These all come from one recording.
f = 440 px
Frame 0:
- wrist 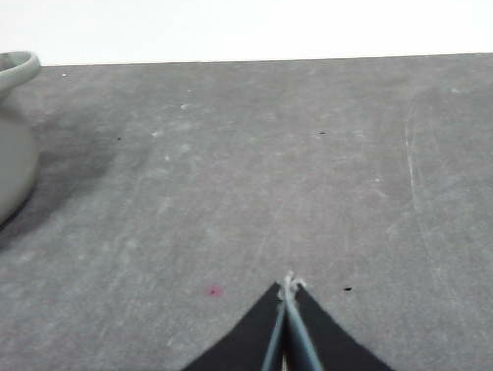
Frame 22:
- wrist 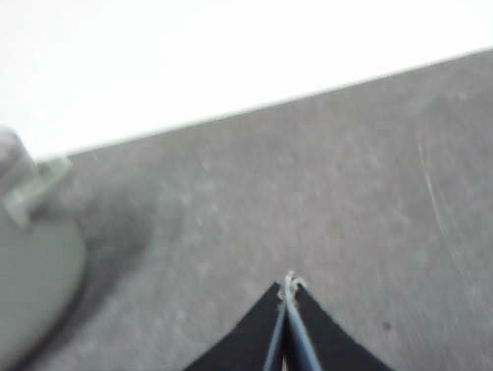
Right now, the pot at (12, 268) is 29 centimetres from the gripper tips.
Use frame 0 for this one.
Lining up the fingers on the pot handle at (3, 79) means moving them 19 centimetres left and 4 centimetres up.
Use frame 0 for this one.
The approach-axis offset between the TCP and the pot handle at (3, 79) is 19 centimetres.
